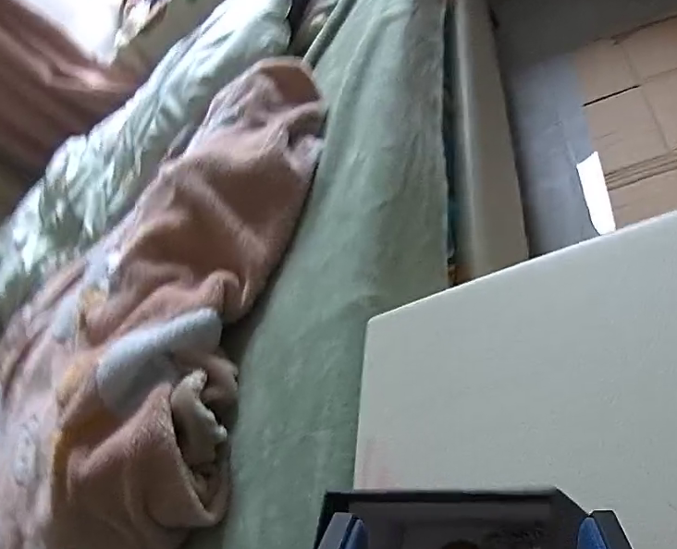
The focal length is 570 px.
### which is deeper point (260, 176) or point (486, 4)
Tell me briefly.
My answer is point (486, 4).

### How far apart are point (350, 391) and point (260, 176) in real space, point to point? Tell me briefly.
roughly 24.4 centimeters

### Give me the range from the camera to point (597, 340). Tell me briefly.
The depth is 24.5 centimeters.

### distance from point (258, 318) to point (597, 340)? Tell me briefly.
The distance is about 28.3 centimeters.

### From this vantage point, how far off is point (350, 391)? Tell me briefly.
About 34.4 centimeters from the camera.

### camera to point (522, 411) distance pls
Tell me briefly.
Estimated at 25.2 centimeters.

